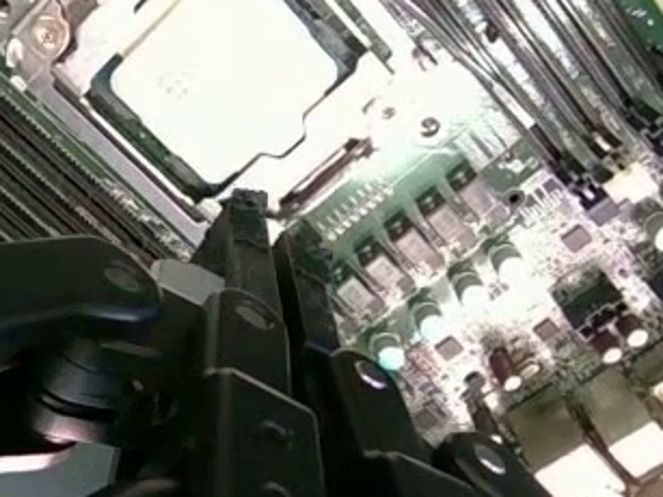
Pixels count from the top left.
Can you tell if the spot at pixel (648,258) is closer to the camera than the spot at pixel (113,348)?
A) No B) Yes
A)
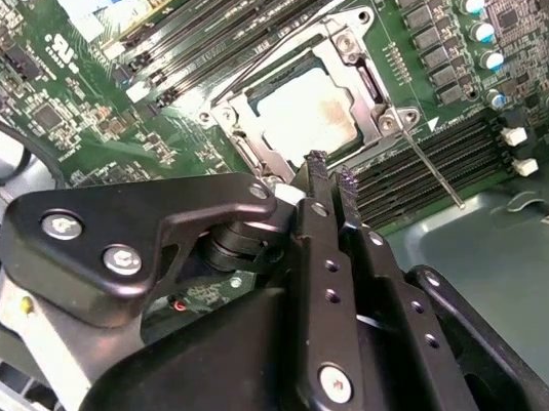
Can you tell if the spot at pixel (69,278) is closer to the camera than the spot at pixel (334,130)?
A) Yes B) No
A)
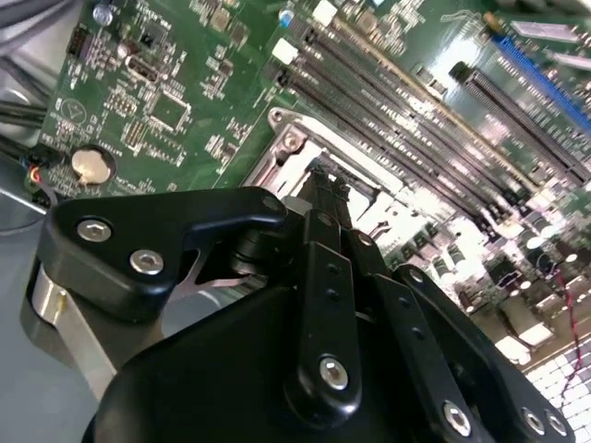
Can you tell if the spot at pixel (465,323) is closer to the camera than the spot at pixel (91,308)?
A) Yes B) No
B)
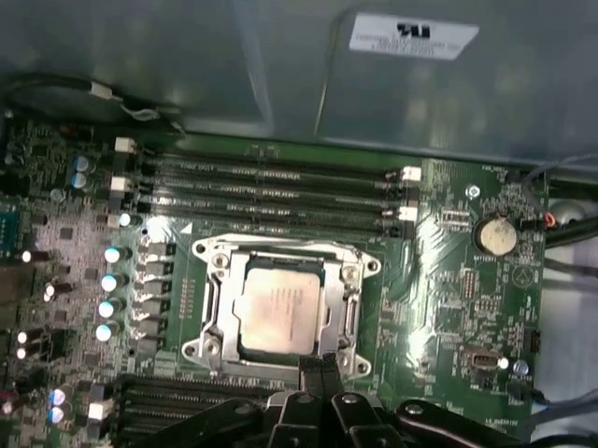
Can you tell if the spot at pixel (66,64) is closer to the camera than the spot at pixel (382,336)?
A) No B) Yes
B)
